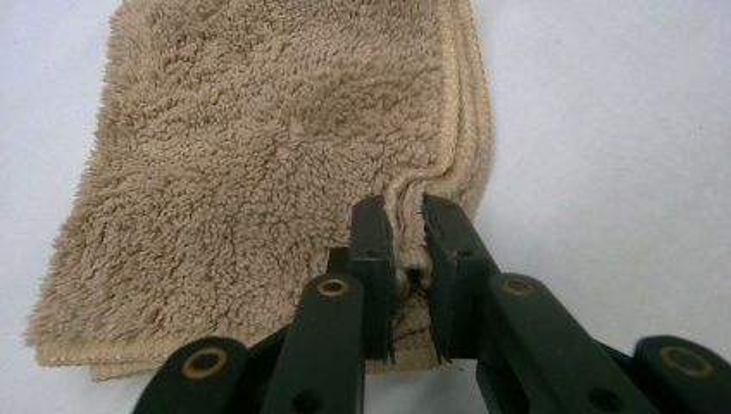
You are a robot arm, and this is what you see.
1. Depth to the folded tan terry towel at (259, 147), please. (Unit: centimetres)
10.7cm
